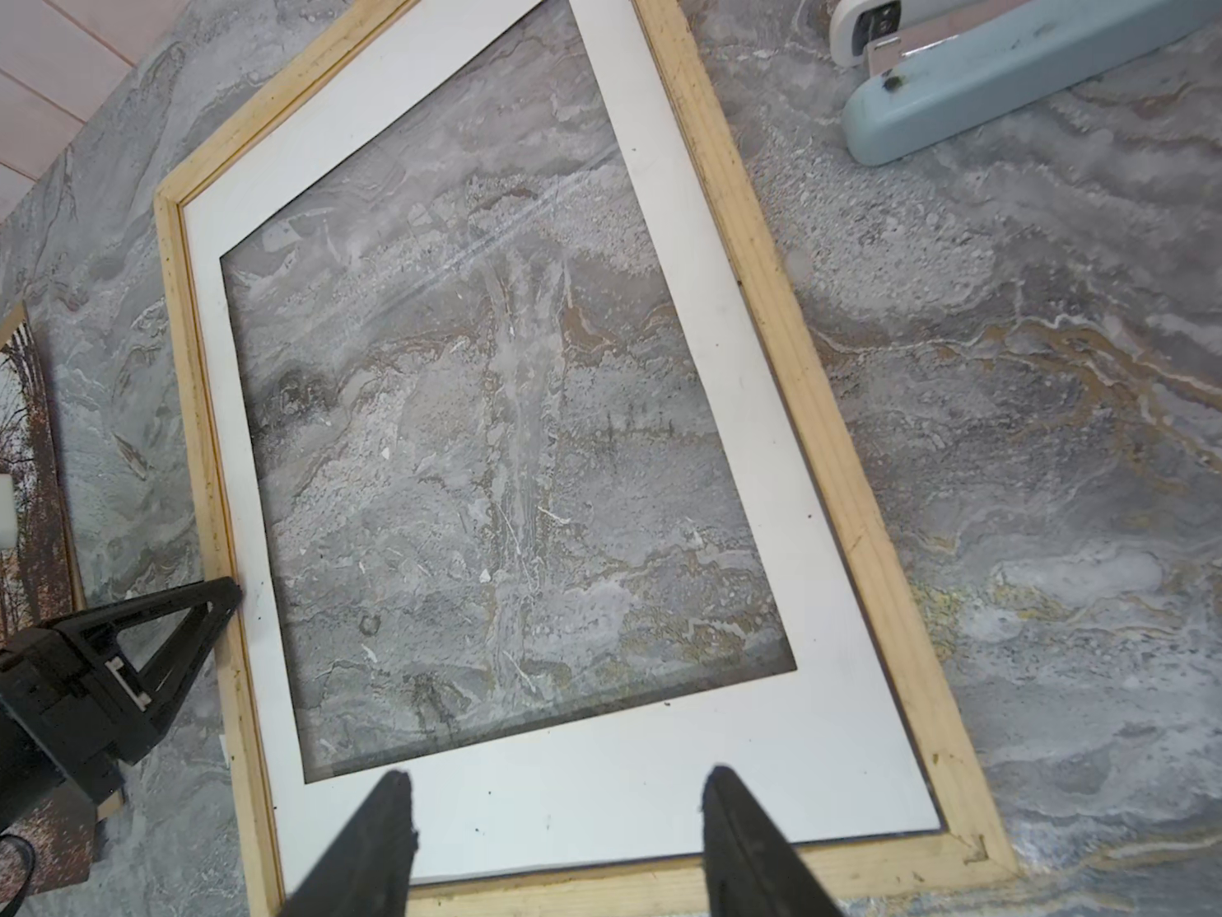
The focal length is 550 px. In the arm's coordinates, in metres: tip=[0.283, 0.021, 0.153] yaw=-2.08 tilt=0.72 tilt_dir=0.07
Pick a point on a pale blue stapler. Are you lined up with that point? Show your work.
Pale blue stapler: at (1002, 77)
Where the gripper would land if it went straight down: (703, 659)
Error right in the picture ≈ 0.105 m
Error up in the picture ≈ 0.178 m
Picture right, in the arm's axes = (cos(yaw), sin(yaw)) = (cos(-2.08), sin(-2.08)) = (-0.487, -0.873)
Picture up, in the arm's axes = (-sin(yaw), cos(yaw)) = (0.873, -0.487)
Move = error right · picture right + error up · picture up = 0.105 · (-0.487, -0.873) + 0.178 · (0.873, -0.487) = (0.104, -0.178) m
Goal = tip + move = (0.283, 0.021) + (0.104, -0.178) = (0.387, -0.157) m
Length of the move = √(0.104² + (-0.178)²) = 0.206 m
Lined up (within 0.02 m)? 0.206 ≥ 0.02, so no
